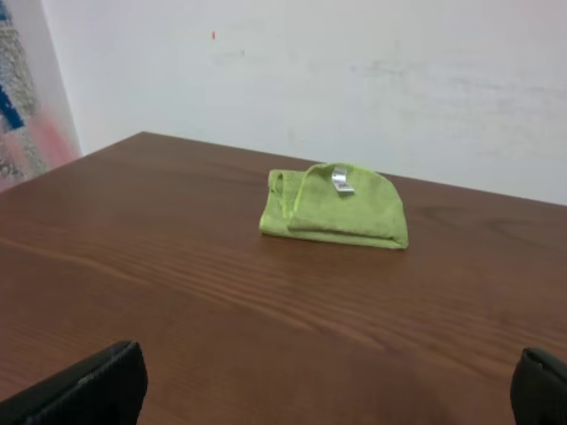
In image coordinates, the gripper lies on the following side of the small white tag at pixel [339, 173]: left.
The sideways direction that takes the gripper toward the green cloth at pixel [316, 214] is left.
